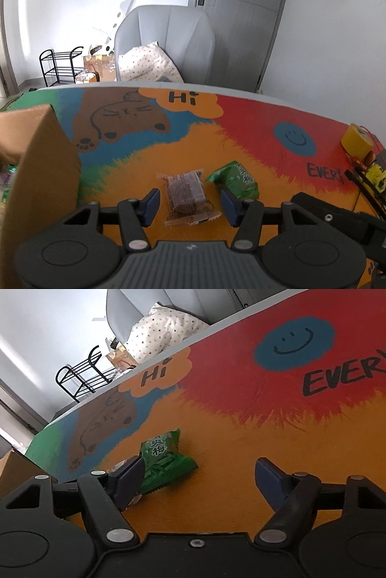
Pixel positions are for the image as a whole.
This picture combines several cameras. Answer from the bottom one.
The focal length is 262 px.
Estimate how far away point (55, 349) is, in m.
2.19
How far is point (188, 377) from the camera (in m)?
0.34
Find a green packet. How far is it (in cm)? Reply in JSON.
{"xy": [164, 458], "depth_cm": 21.5}
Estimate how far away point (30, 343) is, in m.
2.15
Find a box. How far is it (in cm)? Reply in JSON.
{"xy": [5, 475], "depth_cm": 22.7}
